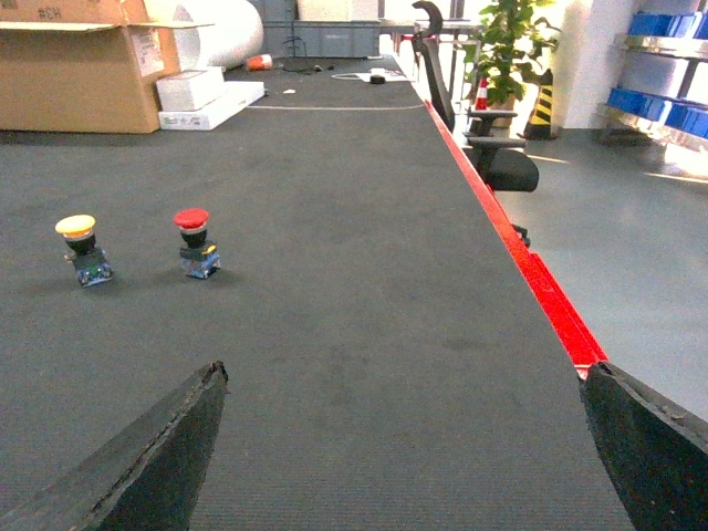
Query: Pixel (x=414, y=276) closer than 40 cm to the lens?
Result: no
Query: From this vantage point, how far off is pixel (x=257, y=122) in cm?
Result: 127.3
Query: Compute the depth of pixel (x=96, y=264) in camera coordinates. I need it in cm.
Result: 52.3
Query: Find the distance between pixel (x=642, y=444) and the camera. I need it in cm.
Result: 8.2
